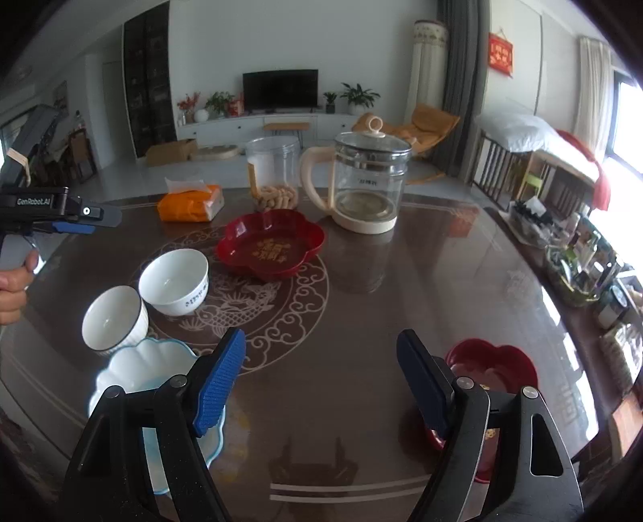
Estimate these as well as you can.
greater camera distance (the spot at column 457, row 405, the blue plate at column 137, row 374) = The blue plate at column 137, row 374.
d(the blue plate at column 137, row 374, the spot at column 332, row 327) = 26.7 cm.
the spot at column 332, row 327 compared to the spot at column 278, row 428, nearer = The spot at column 278, row 428.
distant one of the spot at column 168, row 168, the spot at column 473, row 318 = The spot at column 168, row 168.
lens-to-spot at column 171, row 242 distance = 45.5 cm.
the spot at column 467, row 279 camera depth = 39.6 cm.
